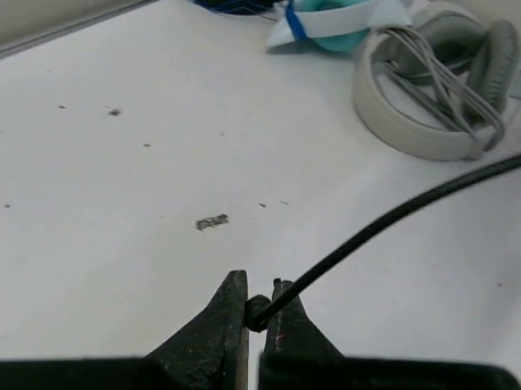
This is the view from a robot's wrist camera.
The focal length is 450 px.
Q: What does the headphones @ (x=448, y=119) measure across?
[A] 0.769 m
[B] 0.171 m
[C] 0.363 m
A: [B]
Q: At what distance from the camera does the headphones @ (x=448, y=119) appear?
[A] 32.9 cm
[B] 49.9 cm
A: [B]
